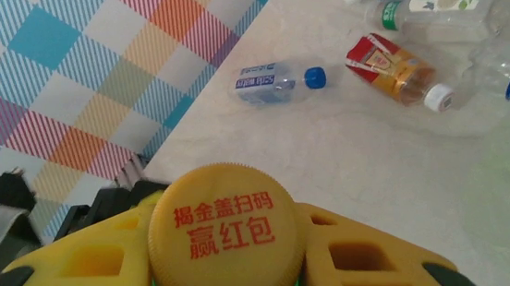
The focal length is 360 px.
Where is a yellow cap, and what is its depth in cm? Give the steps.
Pixel: (224, 232)
Opposite edges: (148, 236), (302, 236)
Span in pixels = 302 - 148 = 154 px
Real span ≈ 3.0 cm
Depth = focal length × real span / span in pixels = 360 × 3.0 / 154 = 7.0 cm
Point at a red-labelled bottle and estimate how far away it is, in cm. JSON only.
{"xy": [390, 65], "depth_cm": 43.0}
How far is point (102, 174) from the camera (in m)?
0.80
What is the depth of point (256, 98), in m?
0.59
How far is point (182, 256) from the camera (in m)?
0.07
